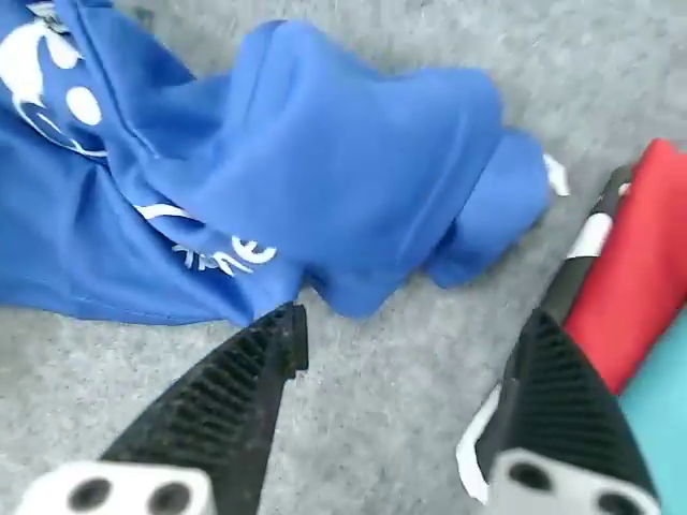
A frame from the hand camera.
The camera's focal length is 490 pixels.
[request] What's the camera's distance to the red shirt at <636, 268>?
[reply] Maybe 184 millimeters.
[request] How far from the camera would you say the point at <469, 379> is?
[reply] Approximately 237 millimeters.
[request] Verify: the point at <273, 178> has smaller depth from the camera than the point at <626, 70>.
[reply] Yes.
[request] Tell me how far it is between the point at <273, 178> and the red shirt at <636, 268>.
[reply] I'd say 141 millimeters.
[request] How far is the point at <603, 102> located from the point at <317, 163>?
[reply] About 147 millimeters, straight-line.
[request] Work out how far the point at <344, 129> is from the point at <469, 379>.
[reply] I get 149 millimeters.
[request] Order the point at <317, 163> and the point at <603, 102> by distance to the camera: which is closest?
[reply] That's the point at <317, 163>.
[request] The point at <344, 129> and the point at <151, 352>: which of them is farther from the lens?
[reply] That's the point at <151, 352>.
